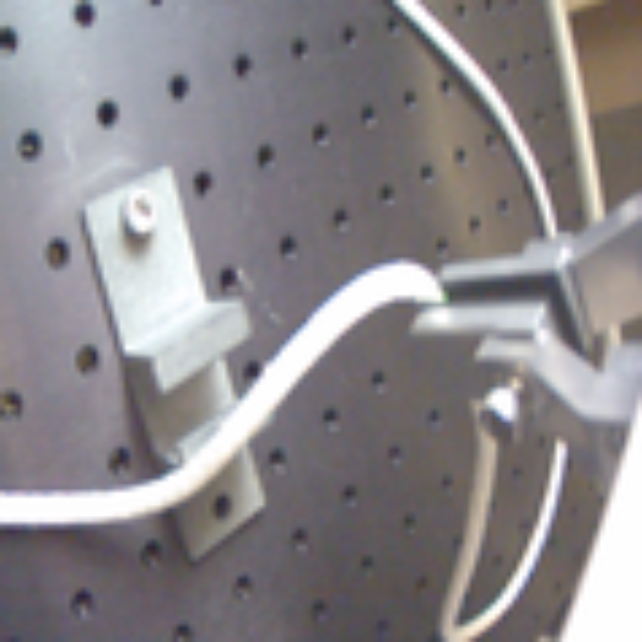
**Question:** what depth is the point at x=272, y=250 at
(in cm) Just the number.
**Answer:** 18.6

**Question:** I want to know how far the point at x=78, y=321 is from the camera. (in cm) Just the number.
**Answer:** 14.8

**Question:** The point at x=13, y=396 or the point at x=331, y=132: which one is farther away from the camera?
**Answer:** point at x=331, y=132

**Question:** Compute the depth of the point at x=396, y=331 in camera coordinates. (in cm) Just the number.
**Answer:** 21.9

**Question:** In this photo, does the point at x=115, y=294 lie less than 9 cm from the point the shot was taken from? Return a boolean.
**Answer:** False

